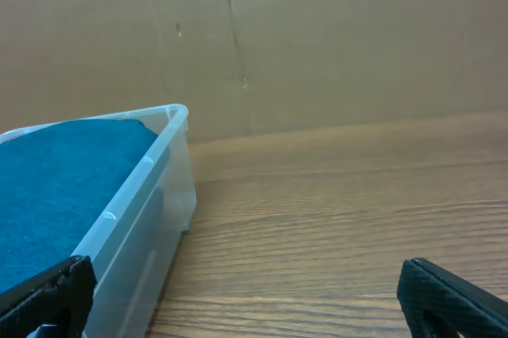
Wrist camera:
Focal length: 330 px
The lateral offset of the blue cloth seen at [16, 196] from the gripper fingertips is 201 mm to the left.
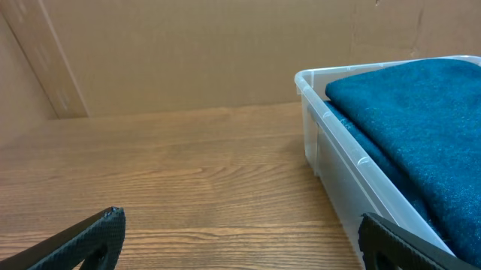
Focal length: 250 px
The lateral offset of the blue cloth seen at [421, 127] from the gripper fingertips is 158 mm to the right.
